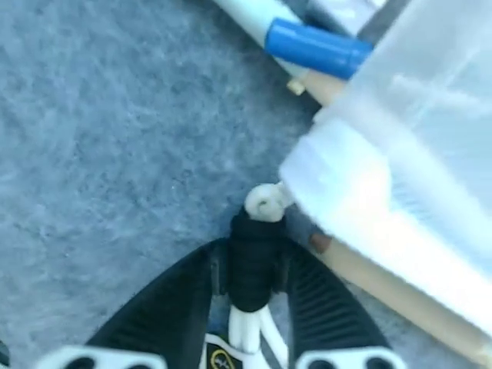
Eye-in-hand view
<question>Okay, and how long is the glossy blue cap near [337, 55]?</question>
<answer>Roughly 2.4 cm at its longest.</answer>
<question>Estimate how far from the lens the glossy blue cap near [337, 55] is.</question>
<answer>Maybe 8.3 cm.</answer>
